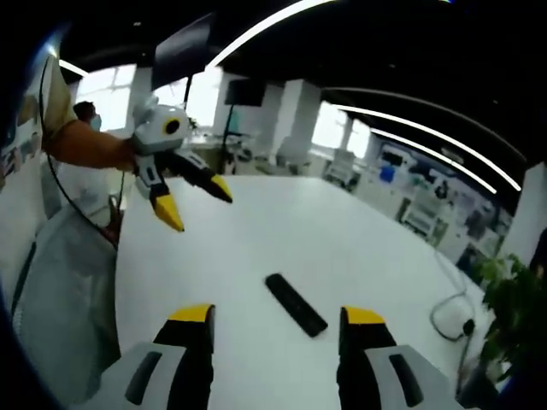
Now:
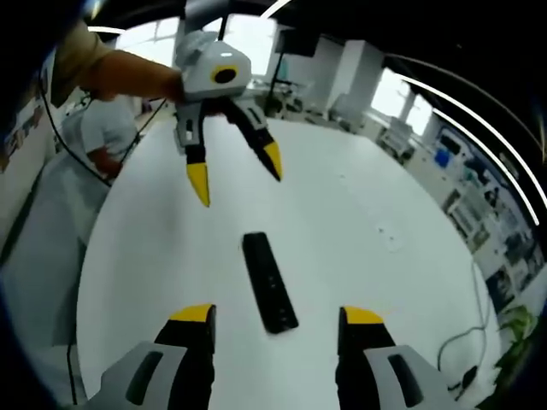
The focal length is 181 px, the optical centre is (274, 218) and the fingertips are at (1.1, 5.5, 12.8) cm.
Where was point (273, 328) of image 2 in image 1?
[310, 331]
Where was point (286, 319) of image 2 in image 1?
[313, 323]
